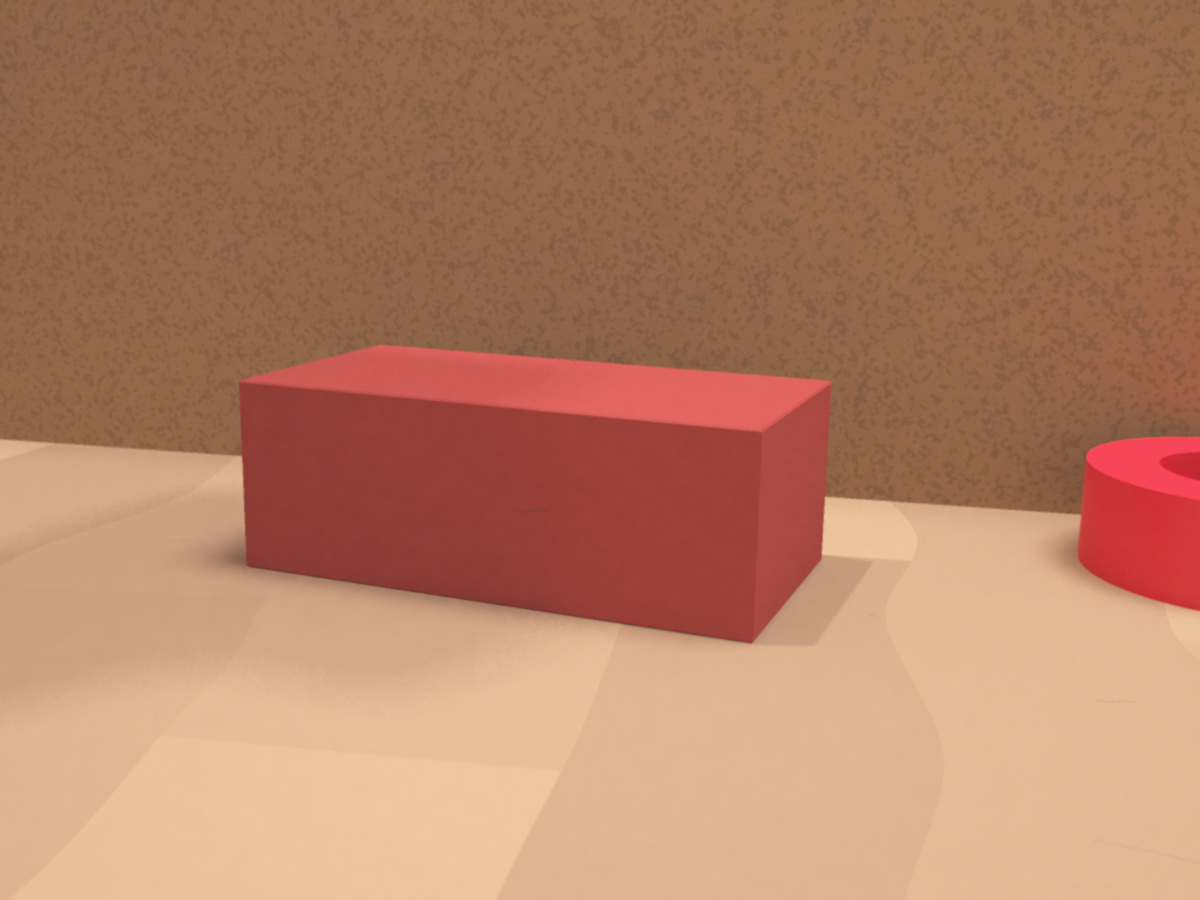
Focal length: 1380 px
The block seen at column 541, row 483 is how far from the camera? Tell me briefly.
The camera is 22.0 centimeters from the block seen at column 541, row 483.
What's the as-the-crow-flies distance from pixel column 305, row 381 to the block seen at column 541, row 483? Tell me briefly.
Approximately 4.8 centimeters.
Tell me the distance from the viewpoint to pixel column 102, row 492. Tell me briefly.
Approximately 29.5 centimeters.
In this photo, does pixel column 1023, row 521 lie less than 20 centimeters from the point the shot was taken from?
no
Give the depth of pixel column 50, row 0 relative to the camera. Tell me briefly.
I'd estimate 31.6 centimeters.
